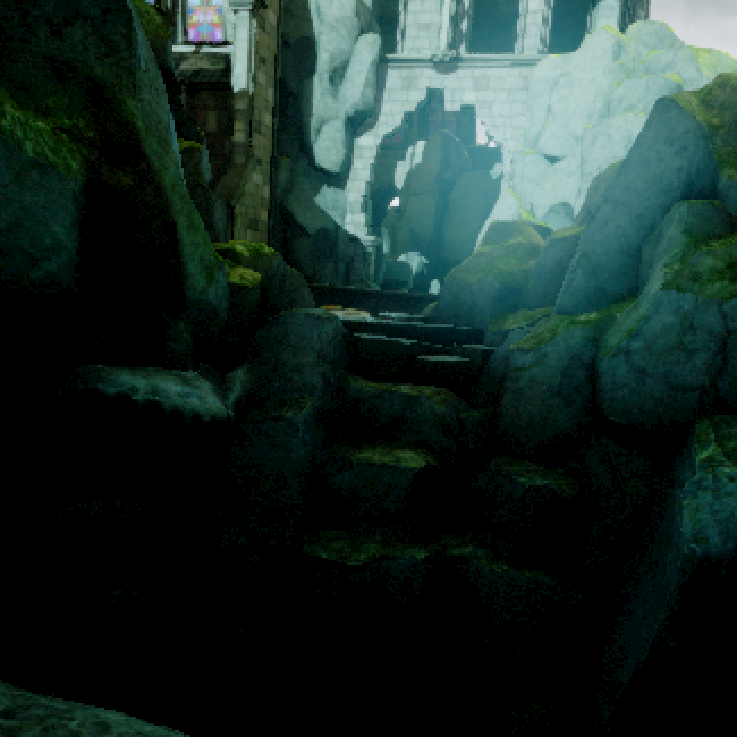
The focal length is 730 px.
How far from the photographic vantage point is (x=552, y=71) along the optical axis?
72.1 feet

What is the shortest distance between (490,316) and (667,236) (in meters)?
3.96

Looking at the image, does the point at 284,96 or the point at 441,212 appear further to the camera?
the point at 441,212

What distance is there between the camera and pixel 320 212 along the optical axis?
2925cm

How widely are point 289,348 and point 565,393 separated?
413 centimetres

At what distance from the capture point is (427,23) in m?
28.3

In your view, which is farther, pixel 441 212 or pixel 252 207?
pixel 441 212

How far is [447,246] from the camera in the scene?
4164 centimetres

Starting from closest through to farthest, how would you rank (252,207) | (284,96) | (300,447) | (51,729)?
(51,729), (300,447), (252,207), (284,96)

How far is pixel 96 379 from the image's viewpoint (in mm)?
8332

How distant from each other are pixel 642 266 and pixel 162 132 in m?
6.85

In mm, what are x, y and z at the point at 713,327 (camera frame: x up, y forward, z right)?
(463, 8878, 4259)

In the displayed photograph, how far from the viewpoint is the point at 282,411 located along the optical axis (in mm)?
10308

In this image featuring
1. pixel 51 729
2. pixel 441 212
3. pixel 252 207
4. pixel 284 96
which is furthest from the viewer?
pixel 441 212

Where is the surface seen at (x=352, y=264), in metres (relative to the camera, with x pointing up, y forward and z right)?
(3.99, 29.64, -0.56)

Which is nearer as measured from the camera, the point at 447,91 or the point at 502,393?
the point at 502,393

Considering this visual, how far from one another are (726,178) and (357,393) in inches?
234

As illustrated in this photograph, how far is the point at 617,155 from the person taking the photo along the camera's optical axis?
750 inches

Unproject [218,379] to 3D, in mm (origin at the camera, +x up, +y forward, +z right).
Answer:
(-217, 10438, -2104)

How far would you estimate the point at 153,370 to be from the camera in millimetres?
8930

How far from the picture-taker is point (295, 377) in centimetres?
1087

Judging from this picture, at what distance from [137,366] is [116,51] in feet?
13.2

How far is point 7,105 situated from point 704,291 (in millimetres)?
8094
